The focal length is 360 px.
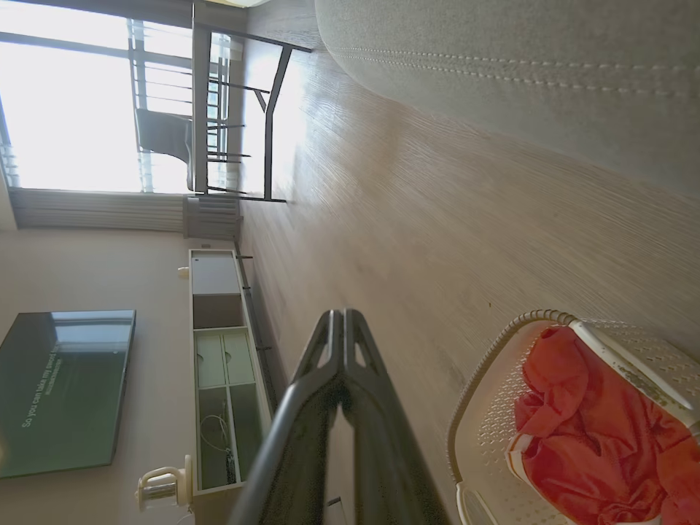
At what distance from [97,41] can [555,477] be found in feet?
12.84

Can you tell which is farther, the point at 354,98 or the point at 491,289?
the point at 354,98

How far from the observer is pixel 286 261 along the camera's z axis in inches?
75.22

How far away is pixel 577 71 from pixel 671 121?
1.70 inches

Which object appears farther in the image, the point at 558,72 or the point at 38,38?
the point at 38,38

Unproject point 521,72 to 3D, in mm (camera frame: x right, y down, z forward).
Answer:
(88, -98, 185)

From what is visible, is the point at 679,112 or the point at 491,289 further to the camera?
the point at 491,289

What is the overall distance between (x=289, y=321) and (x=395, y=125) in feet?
3.97

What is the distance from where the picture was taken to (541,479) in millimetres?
424

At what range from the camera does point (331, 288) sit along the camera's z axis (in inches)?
51.47

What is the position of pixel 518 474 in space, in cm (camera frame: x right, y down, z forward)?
(21.2, 26.8, 45.6)

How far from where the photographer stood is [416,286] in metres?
0.82

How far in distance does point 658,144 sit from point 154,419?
2.35 meters

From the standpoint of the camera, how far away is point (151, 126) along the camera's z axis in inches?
108.17

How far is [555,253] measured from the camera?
507mm

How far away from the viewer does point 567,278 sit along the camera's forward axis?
491 millimetres

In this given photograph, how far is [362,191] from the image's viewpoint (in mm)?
1071

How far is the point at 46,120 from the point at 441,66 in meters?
3.94

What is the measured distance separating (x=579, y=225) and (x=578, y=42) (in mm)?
386

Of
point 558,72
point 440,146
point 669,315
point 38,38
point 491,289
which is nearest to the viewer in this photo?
point 558,72

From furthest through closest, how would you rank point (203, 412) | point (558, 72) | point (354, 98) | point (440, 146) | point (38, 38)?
point (38, 38) > point (203, 412) > point (354, 98) > point (440, 146) > point (558, 72)

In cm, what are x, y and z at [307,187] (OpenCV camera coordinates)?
(-18.5, -32.9, 155.7)

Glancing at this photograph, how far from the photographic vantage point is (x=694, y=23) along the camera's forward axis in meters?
0.12
